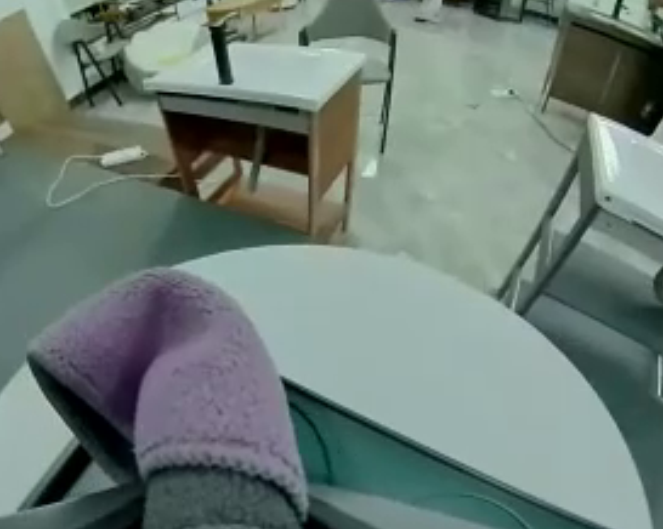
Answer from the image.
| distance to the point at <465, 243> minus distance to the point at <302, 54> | 1.9 feet. |
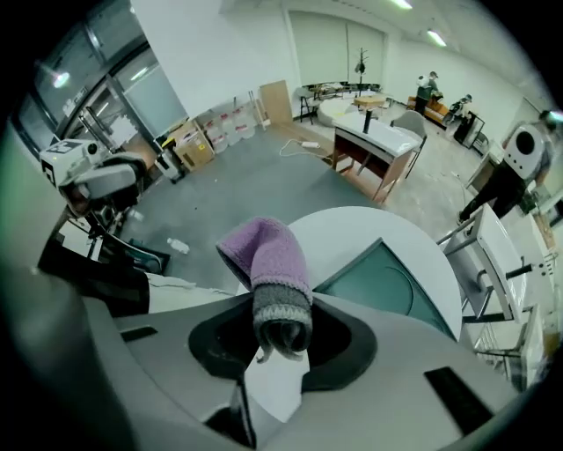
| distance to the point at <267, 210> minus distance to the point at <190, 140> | -1.4 feet. |
